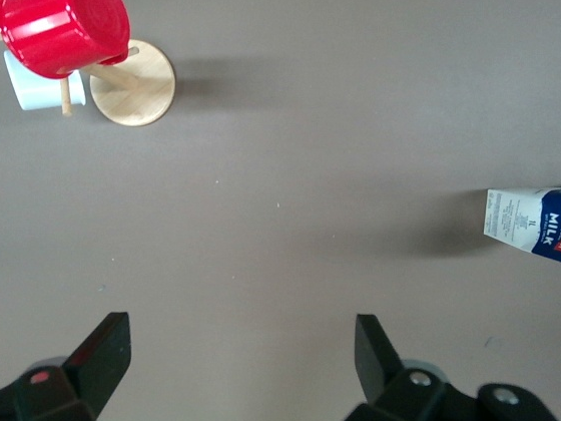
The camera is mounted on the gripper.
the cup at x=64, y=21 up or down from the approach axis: up
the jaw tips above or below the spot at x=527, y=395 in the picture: above
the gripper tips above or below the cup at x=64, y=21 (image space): below
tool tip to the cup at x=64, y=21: 25.4 cm
